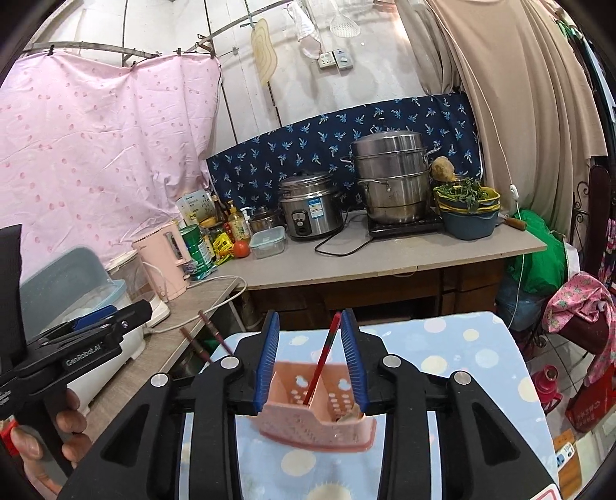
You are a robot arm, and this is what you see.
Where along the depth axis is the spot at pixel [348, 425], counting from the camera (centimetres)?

21.8 centimetres

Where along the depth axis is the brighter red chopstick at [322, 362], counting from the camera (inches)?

10.0 inches

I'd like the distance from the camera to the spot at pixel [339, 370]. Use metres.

0.261 metres

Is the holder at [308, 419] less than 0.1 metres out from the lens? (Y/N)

N

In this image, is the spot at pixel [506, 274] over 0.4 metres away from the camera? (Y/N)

Y

